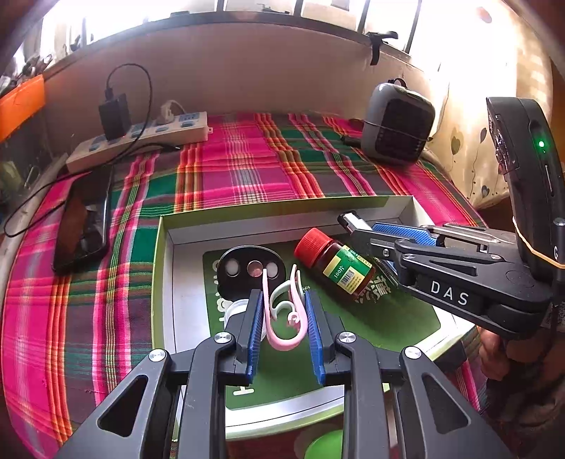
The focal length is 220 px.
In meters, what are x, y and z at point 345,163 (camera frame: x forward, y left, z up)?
(0.289, -0.090, 0.110)

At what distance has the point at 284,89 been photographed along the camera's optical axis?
354 mm

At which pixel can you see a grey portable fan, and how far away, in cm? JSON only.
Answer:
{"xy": [399, 124], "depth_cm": 25.9}

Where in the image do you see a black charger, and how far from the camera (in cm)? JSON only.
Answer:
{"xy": [114, 118], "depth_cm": 21.3}

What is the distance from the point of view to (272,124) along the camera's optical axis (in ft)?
1.139

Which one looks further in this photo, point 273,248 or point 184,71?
point 184,71

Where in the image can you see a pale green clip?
(283, 293)

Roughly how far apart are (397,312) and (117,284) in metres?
0.228

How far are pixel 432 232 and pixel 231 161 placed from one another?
0.760 feet

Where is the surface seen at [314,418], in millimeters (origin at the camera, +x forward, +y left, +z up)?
(77, -15, -85)

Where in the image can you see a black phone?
[85,226]

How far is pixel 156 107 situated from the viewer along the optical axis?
30.3cm

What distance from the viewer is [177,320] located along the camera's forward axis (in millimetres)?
129

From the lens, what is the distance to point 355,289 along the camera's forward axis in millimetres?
136

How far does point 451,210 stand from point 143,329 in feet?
1.372

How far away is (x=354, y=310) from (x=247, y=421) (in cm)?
10.9

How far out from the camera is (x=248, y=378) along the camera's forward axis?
0.064 metres

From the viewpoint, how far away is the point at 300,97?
0.375 metres

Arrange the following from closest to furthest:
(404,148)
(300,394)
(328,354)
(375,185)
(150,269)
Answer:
(328,354) < (300,394) < (150,269) < (375,185) < (404,148)

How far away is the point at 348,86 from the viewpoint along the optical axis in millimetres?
367

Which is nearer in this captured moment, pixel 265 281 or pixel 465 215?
pixel 265 281

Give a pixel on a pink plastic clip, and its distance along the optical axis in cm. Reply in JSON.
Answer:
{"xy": [285, 342], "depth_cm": 10.7}
